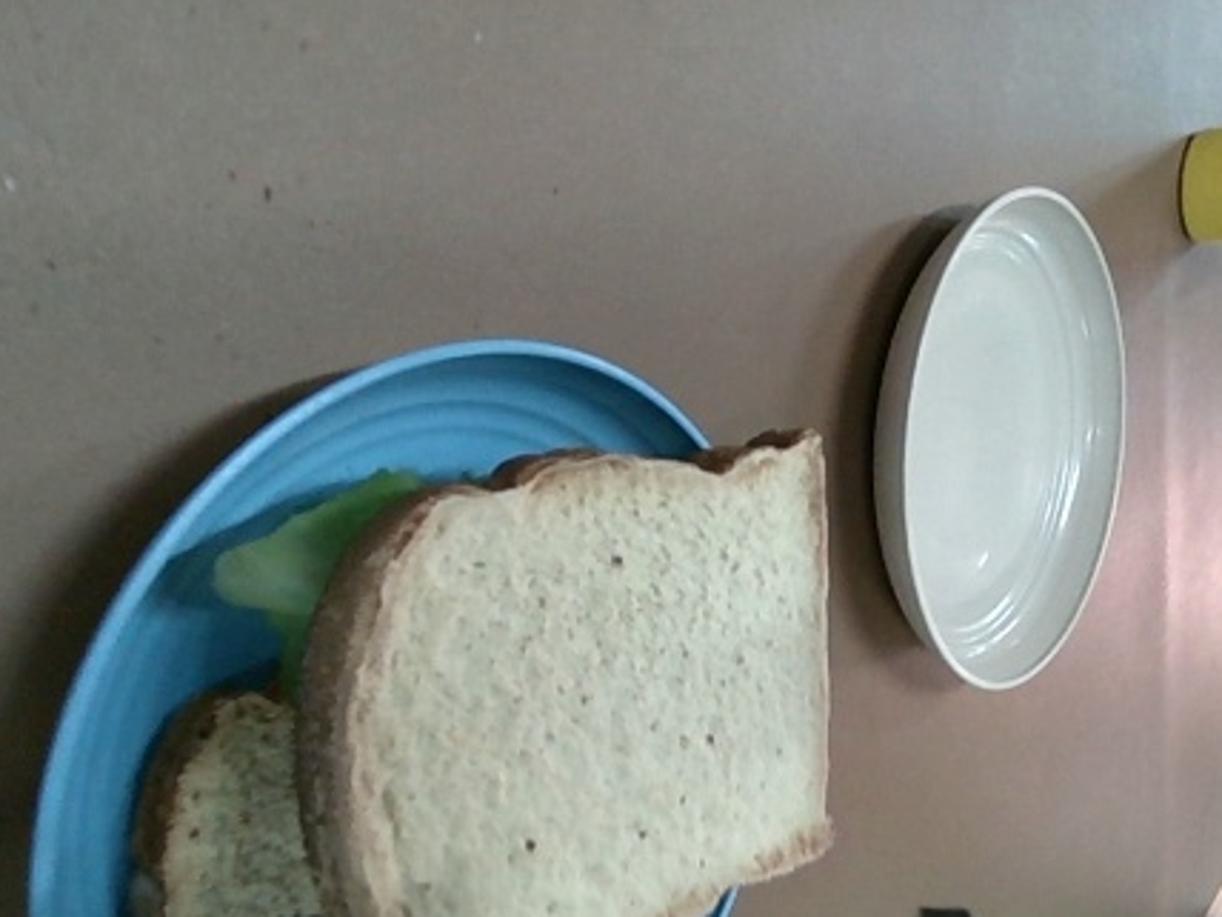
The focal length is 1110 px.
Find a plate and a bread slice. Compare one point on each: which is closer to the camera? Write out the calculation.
Plate: at (997, 424), depth ≈ 46.8 cm
Bread slice: at (566, 667), depth ≈ 21.3 cm
Compare the depths: 21.3 < 46.8
Answer: bread slice
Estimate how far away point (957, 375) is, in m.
0.44
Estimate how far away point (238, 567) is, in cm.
20.6
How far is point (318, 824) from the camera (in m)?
0.19
